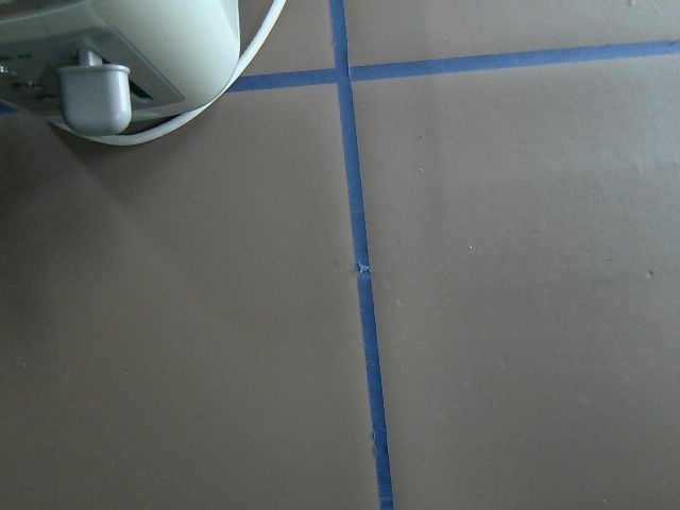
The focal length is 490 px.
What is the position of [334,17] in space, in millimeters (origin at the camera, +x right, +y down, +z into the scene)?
(-4, -162, 334)

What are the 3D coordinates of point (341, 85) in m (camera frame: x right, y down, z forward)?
(0.001, -0.117, 0.336)

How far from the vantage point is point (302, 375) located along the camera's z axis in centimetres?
34.4

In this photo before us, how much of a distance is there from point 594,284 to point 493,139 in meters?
0.13

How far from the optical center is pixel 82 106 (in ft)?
0.64

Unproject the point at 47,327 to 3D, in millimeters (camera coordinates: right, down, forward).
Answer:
(-198, 47, 334)

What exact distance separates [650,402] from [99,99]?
39.6 centimetres

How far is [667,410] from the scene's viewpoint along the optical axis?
0.36 m

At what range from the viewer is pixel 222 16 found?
259mm

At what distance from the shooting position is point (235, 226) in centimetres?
33.7

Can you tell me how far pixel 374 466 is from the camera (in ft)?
1.15

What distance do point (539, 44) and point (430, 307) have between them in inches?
7.77

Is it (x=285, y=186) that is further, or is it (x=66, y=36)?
(x=285, y=186)

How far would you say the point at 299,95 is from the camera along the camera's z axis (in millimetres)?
335

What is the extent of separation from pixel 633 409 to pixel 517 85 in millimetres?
247

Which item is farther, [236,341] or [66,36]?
[236,341]

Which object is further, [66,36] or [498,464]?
[498,464]

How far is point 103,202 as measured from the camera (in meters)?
0.33

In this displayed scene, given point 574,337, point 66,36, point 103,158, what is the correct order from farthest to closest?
point 574,337
point 103,158
point 66,36

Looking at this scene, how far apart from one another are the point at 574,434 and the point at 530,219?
0.519ft

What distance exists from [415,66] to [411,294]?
0.16 m

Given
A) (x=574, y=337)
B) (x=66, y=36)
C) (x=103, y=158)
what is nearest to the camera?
(x=66, y=36)

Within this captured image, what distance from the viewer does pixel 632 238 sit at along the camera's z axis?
351 millimetres
